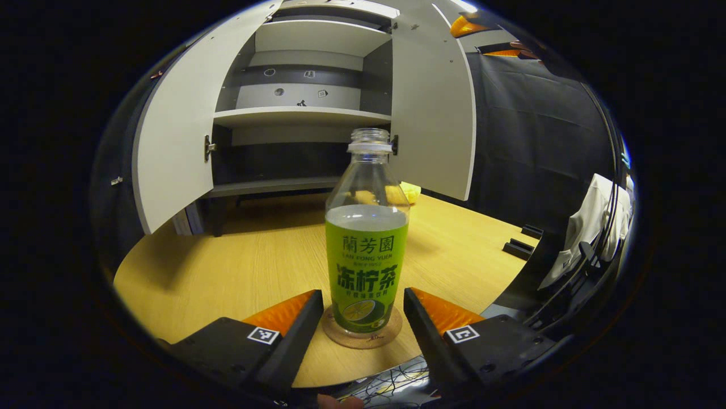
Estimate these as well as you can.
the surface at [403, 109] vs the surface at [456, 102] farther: surface at [403, 109]
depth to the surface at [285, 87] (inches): 19.7
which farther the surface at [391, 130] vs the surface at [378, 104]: surface at [378, 104]
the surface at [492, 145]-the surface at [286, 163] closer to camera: surface at [286, 163]
